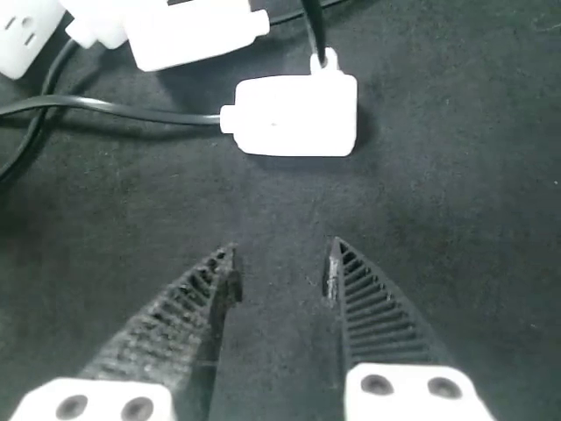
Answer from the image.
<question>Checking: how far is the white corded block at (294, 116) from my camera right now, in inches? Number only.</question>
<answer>6.2</answer>
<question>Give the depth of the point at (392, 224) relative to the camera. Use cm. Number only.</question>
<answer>16.7</answer>
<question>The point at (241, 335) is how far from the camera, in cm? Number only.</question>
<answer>16.9</answer>
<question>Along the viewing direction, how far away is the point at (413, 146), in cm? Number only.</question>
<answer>16.9</answer>
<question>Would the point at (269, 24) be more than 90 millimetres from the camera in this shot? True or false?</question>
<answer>True</answer>
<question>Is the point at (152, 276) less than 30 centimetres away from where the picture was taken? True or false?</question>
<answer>True</answer>
